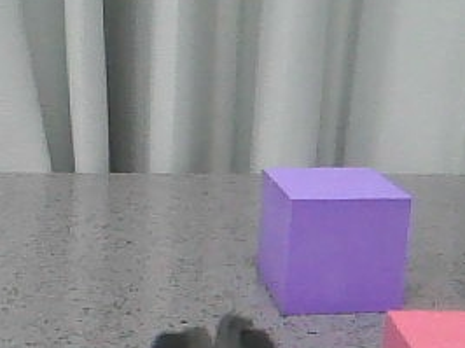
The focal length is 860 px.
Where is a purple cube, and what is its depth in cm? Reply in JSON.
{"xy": [334, 235], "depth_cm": 41.2}
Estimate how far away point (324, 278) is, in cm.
41.7
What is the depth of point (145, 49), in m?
0.67
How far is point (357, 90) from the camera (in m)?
0.71
